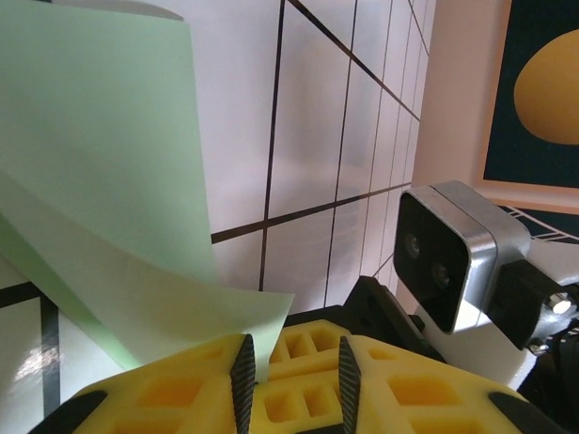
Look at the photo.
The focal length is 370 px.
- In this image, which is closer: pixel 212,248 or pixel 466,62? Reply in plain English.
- The nearer one is pixel 212,248.
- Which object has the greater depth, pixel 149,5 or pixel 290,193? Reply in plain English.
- Pixel 290,193 lies farther out.
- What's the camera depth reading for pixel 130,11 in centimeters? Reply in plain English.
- Looks like 9.1 centimetres.
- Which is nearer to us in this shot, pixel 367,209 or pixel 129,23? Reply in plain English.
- pixel 129,23
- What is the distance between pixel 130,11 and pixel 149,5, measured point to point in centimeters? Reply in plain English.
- 0.7 centimetres
